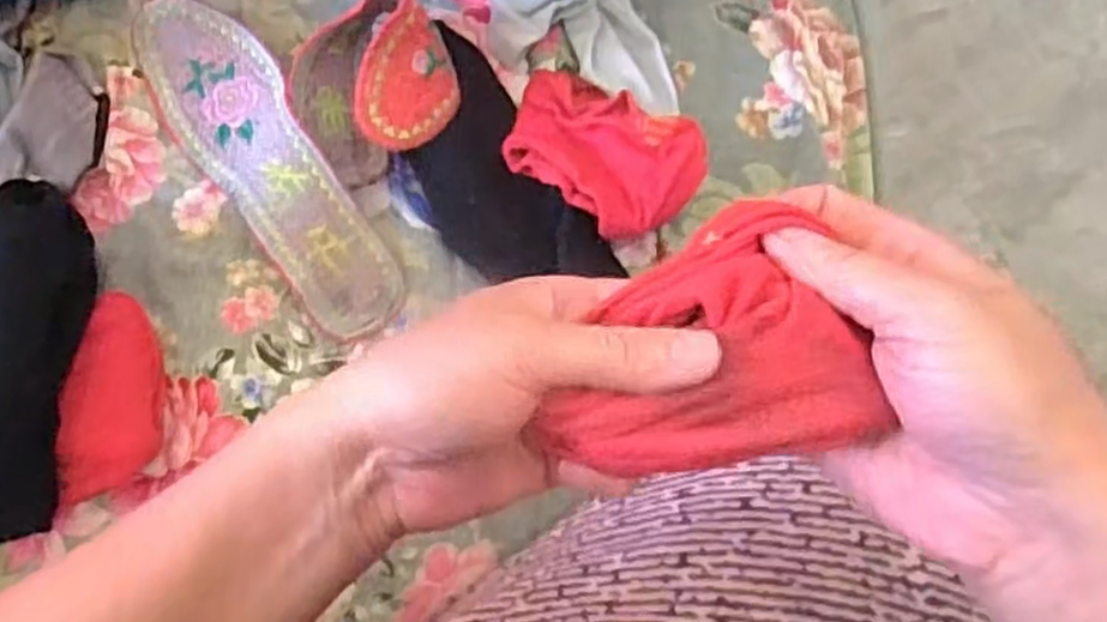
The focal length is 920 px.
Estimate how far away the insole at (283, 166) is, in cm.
51.8
